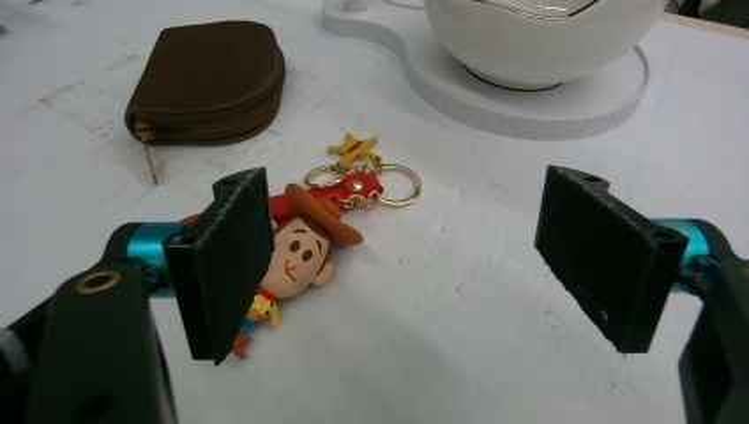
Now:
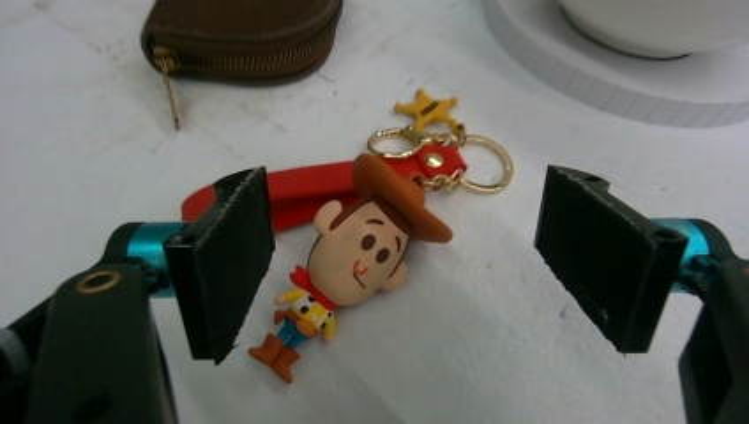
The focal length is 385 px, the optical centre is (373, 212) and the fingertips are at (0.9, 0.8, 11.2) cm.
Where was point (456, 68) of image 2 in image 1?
[379, 113]
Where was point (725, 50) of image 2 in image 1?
[587, 78]
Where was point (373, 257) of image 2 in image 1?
[300, 256]
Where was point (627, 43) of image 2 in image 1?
[508, 80]
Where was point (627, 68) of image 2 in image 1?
[509, 99]
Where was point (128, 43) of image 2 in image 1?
[115, 122]
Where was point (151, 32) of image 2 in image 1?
[132, 112]
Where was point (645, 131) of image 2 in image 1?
[529, 146]
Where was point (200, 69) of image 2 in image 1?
[172, 136]
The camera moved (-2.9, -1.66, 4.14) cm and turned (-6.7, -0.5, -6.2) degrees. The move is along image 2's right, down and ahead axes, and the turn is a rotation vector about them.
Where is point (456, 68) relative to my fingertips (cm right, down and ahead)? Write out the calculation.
In image 1: (379, 113)
Lens distortion: small
Without the rotation = (379, 113) rotated by (6.7, 0.5, 6.2) degrees = (396, 65)
Shift in x = 396 - 456 = -60 px
Pixels from centre = 396 - 373 = 23 px
Depth = (focal length * move right - pixels from centre * move ahead) / shift = (385 * (-2.9) - 23 * 4.14) / (-60) = (-1116.5 - 95.22) / (-60) = -1211.72 / (-60) = 20.2 cm
Right of the camera = (x - centre x) * depth / focal length = (456 - 373) * 20.2 / 385 = 4.4 cm
Down from the camera = (y - centre y) * depth / focal length = (68 - 212) * 20.2 / 385 = -7.6 cm
Offset = (right, down, depth) - fingertips = (4.4, -7.6, 20.2) - (0.9, 0.8, 11.2) = (3.5, -8.4, 9.0) cm
Would the fingertips close on that exact spot? no
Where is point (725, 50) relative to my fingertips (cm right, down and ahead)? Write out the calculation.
In image 1: (587, 78)
Lens distortion: small
Without the rotation = (587, 78) rotated by (6.7, 0.5, 6.2) degrees = (618, 50)
Shift in x = 618 - 725 = -107 px
Pixels from centre = 618 - 373 = 245 px
Depth = (focal length * move right - pixels from centre * move ahead) / shift = (385 * (-2.9) - 245 * 4.14) / (-107) = (-1116.5 - 1014.3) / (-107) = -2130.8 / (-107) = 19.9 cm
Right of the camera: about 18.3 cm
Down from the camera: about -8.5 cm
Offset = (right, down, depth) - fingertips = (18.3, -8.5, 19.9) - (0.9, 0.8, 11.2) = (17.4, -9.3, 8.7) cm
Would the fingertips close on that exact spot? no
